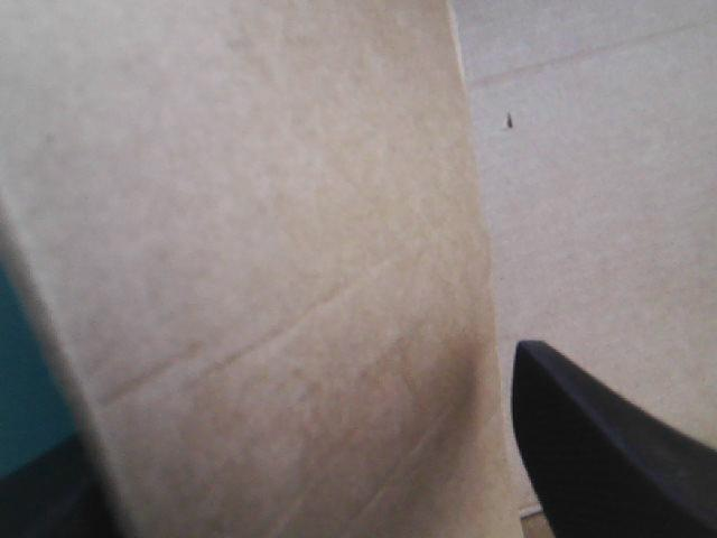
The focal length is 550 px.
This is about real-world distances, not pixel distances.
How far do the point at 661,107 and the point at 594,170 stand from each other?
0.027 meters

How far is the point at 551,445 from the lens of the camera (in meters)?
0.100

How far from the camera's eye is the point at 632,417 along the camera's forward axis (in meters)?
0.085

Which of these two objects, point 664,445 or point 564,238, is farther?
point 564,238

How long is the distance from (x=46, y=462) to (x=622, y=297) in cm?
16.9

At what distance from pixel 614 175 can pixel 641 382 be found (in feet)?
0.241

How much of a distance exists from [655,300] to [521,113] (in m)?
0.079

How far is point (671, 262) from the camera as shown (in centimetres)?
18.3

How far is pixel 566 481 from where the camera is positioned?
9.5 centimetres

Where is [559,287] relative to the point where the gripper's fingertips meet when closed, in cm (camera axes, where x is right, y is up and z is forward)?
(6.5, 1.7, 6.1)

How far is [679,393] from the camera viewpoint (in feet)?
0.638

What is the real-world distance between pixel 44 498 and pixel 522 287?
0.146 meters

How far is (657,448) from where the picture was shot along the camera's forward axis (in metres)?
0.076

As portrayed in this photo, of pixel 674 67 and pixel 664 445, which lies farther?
pixel 674 67

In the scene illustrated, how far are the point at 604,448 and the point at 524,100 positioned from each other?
0.113m

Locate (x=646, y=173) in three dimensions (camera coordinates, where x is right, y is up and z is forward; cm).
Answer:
(9.2, 2.1, 17.5)

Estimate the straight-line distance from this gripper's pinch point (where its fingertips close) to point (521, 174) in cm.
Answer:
8.9

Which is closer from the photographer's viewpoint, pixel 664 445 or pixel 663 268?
pixel 664 445

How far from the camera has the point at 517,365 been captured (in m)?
0.116

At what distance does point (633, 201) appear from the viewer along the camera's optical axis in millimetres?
177

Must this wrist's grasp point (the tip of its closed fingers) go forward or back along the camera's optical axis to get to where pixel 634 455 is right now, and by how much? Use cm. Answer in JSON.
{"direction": "back", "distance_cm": 4.6}

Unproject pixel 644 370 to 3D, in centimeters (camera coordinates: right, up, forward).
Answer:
(9.9, -4.4, 19.1)

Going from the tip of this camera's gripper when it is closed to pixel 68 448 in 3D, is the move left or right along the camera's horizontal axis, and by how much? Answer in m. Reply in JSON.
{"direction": "left", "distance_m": 0.043}

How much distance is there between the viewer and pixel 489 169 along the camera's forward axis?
17.0 centimetres

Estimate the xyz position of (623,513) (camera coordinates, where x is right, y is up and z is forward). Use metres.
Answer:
(0.036, -0.037, 0.075)
